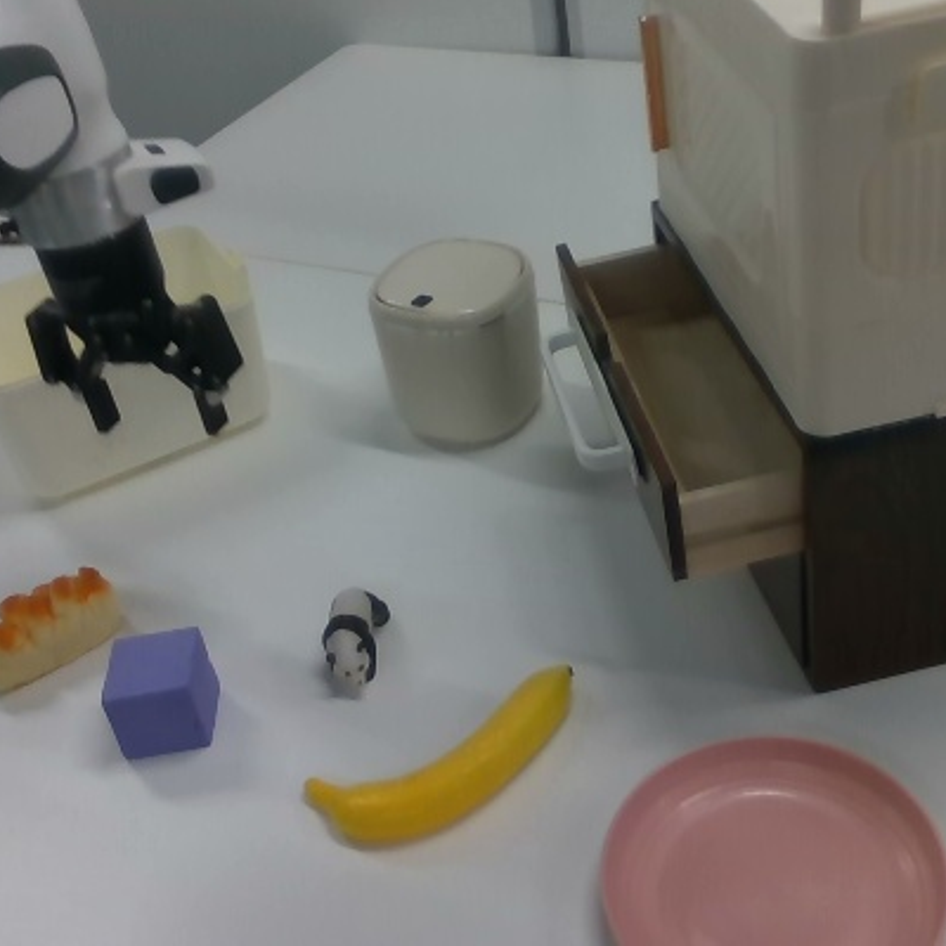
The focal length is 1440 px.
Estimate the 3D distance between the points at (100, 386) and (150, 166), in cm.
19.5
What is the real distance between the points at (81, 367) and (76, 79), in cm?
22.2
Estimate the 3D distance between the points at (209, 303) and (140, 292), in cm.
4.6
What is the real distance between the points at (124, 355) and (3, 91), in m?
0.246
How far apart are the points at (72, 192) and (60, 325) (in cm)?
14.1
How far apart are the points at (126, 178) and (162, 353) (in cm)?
12.9
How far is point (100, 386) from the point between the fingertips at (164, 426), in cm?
5.5
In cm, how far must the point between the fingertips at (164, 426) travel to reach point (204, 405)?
5.7
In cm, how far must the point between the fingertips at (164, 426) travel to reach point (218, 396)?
6.0
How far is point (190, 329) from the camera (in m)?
0.972
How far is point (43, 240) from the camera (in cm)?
92.5
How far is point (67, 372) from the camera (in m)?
1.037
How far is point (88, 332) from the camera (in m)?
1.003
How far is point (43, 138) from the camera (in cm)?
83.9
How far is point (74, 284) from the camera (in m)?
0.948
